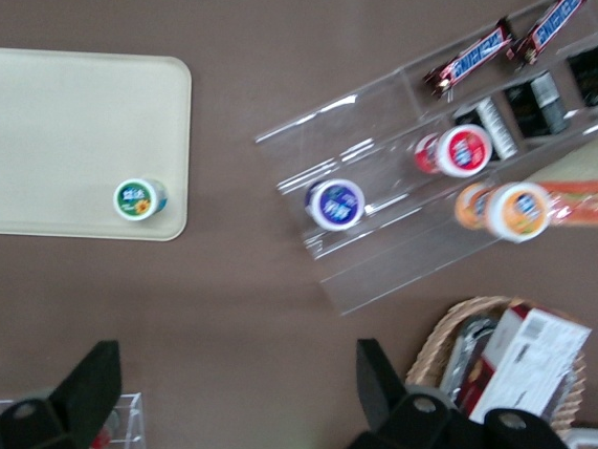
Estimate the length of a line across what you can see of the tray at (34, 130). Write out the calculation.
Actual size: about 26.8 cm
Edges: (53, 235), (61, 52)
Size in the image = sqrt((61 - 53)^2 + (235 - 52)^2) = 183 px
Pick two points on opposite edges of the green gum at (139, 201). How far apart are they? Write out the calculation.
Actual size: about 5.4 cm
Edges: (139, 178), (139, 220)
Size in the image = 220 - 178 = 42 px
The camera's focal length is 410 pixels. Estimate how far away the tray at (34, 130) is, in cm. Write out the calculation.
Distance from the camera = focal length * actual size / size in the image = 410 * 26.8 / 183 = 60.0 cm
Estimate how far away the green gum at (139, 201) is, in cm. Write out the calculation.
Distance from the camera = focal length * actual size / size in the image = 410 * 5.4 / 42 = 52.7 cm
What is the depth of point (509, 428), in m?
0.086
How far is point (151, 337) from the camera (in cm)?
61.3
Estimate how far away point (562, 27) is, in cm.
59.0
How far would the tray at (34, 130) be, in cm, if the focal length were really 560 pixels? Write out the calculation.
Distance from the camera = focal length * actual size / size in the image = 560 * 26.8 / 183 = 82.0 cm
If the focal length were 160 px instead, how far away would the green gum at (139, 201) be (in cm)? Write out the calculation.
Distance from the camera = focal length * actual size / size in the image = 160 * 5.4 / 42 = 20.6 cm
